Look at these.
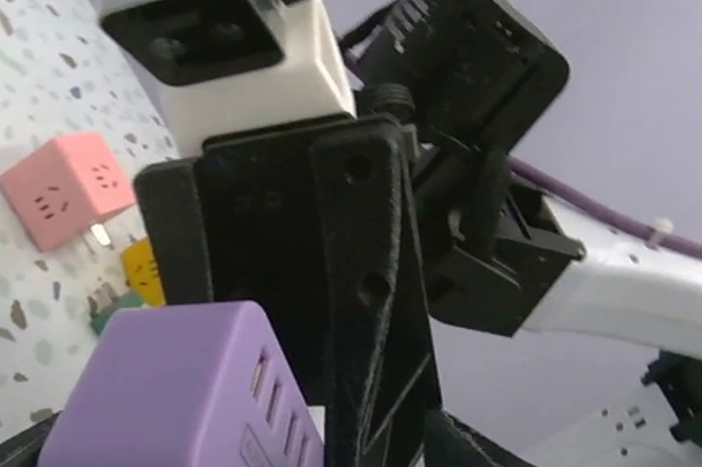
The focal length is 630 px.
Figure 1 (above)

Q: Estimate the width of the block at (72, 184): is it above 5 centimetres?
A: yes
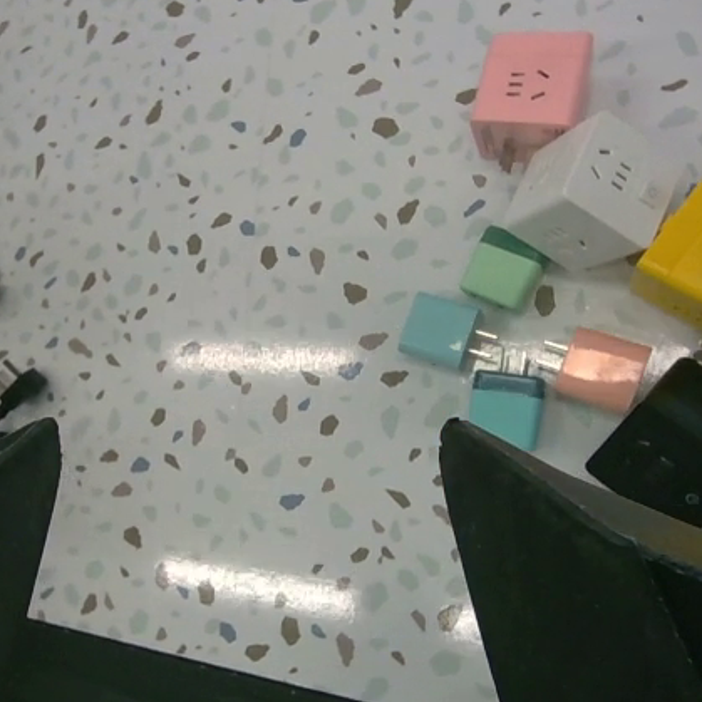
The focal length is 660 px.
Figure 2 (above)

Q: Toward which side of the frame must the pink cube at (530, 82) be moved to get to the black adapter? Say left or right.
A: right
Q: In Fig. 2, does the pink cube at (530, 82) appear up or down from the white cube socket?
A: up
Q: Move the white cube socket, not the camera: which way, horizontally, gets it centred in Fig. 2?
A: left
